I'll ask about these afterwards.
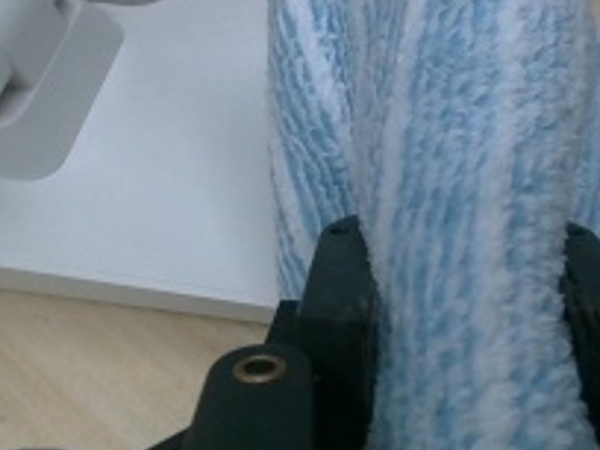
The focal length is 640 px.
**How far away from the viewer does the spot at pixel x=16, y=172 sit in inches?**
around 6.1 in

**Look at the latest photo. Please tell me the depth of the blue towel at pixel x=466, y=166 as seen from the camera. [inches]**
around 3.0 in

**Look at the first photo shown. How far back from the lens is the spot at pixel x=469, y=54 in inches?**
around 3.2 in

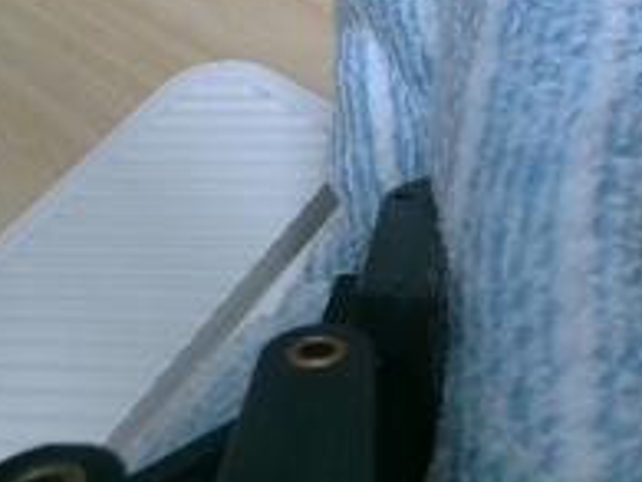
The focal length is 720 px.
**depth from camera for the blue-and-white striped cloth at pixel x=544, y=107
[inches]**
around 2.9 in

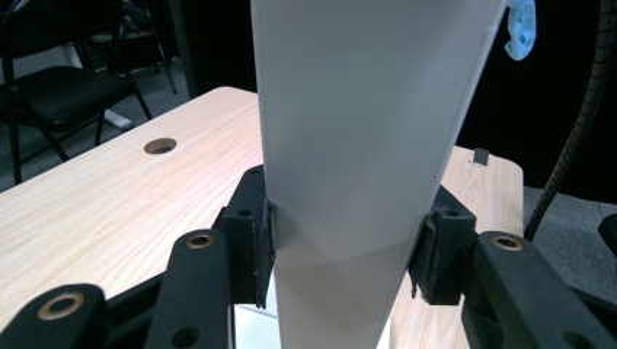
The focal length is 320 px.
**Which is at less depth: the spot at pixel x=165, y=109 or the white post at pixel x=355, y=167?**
the white post at pixel x=355, y=167

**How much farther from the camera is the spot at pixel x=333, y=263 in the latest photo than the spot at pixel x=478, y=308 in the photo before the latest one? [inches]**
0.8 in

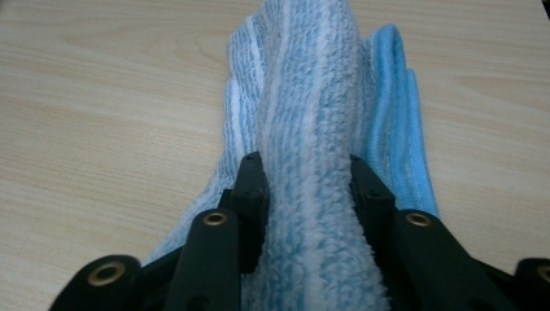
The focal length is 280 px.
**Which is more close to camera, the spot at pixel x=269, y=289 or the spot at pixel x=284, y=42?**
the spot at pixel x=269, y=289

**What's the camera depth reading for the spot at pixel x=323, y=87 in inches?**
around 3.3 in

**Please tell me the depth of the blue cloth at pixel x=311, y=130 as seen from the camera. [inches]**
around 3.1 in

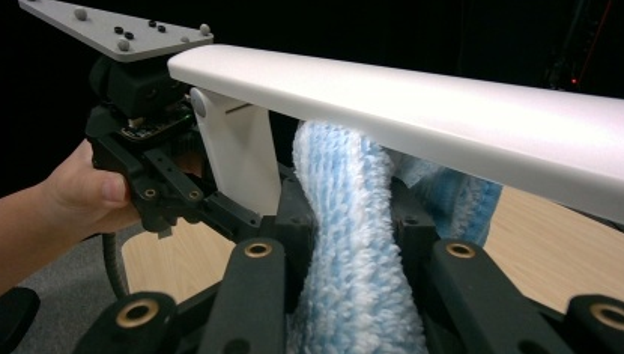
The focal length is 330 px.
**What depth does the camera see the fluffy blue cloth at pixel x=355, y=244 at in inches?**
around 2.9 in

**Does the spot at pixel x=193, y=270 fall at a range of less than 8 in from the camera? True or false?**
false

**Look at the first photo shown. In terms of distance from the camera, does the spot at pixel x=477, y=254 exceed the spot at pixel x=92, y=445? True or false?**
false

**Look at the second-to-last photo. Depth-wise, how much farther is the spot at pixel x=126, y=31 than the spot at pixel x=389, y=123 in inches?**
around 2.9 in

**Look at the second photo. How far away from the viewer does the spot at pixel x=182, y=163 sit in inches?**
around 5.8 in

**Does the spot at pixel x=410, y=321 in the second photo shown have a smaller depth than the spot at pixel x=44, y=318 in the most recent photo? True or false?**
true

